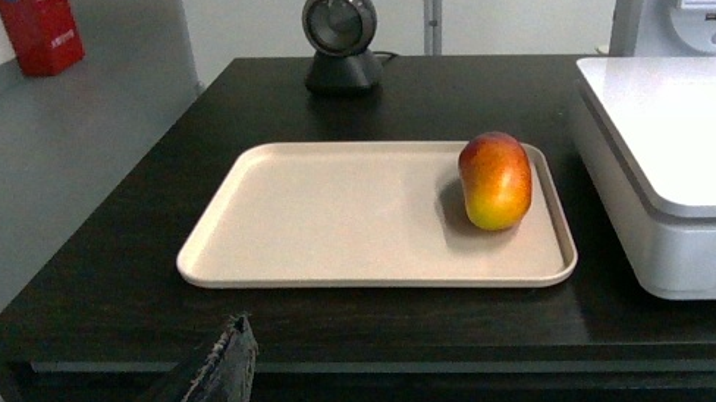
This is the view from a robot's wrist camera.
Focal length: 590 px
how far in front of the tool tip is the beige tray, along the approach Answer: approximately 35.4 cm
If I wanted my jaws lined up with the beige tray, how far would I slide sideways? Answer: left: 11.3 cm
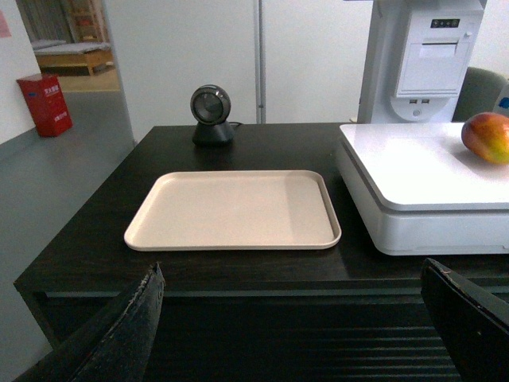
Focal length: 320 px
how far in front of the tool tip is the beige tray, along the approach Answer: approximately 35.3 cm
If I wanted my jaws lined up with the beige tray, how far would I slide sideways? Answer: left: 7.9 cm
